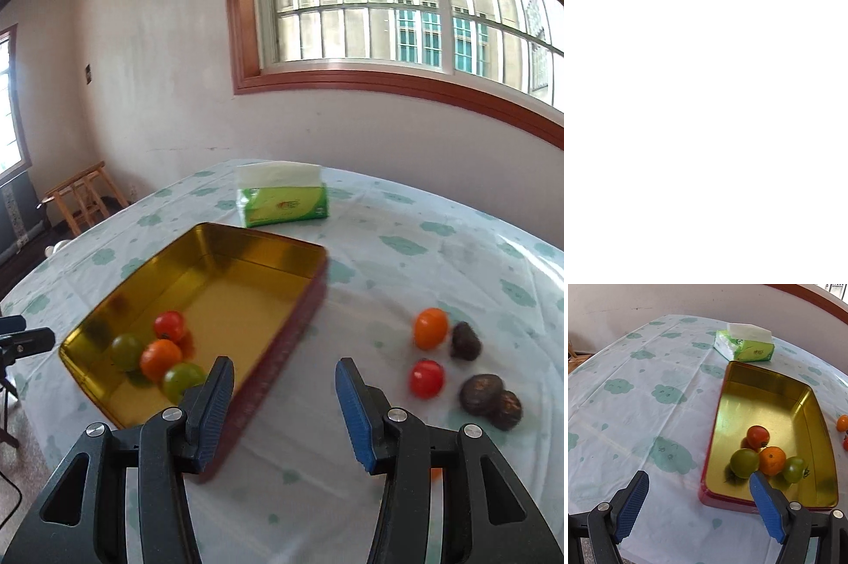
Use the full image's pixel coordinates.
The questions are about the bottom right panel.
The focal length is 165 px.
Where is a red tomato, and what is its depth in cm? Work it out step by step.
Position in the image: (758, 436)
Opposite edges: (750, 427), (765, 445)
Span in pixels = √((765 - 750)² + (445 - 427)²) = 23 px
Actual span ≈ 3.2 cm
Depth = focal length × actual span / span in pixels = 165 × 3.2 / 23 = 23.0 cm
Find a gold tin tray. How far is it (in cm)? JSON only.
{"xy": [817, 419], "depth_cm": 22.7}
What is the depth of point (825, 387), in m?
0.364
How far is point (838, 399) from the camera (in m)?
0.342
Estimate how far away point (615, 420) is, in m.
0.235
